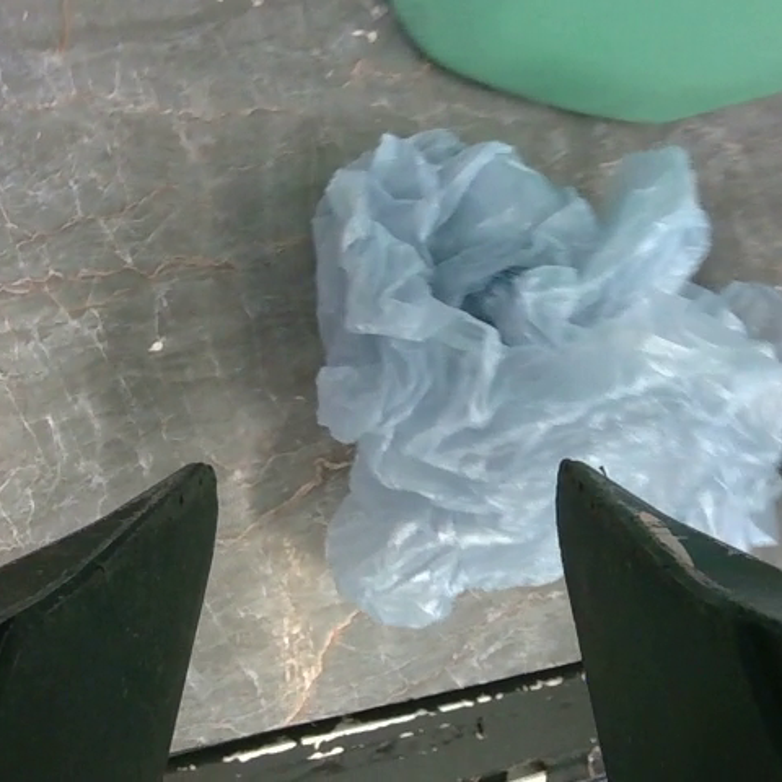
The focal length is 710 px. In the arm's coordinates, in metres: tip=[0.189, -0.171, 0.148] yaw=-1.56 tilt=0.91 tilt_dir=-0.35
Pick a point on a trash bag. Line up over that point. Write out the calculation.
Trash bag: pixel (531, 349)
Where the gripper would land: (237, 426)
Gap right in the picture ≈ 0.068 m
Gap up in the picture ≈ 0.028 m
Picture right, in the arm's axes = (cos(yaw), sin(yaw)) = (cos(-1.56), sin(-1.56)) = (0.011, -1.000)
Picture up, in the arm's axes = (-sin(yaw), cos(yaw)) = (1.000, 0.011)
Move = gap right * picture right + gap up * picture up = 0.068 * (0.011, -1.000) + 0.028 * (1.000, 0.011) = (0.029, -0.068) m
Target = tip + move = (0.189, -0.171) + (0.029, -0.068) = (0.218, -0.239) m
Distance to move = sqrt(0.029^2 + (-0.068)^2) = 0.074 m
Lined up already (within 0.02 m)? 0.074 >= 0.02, so no
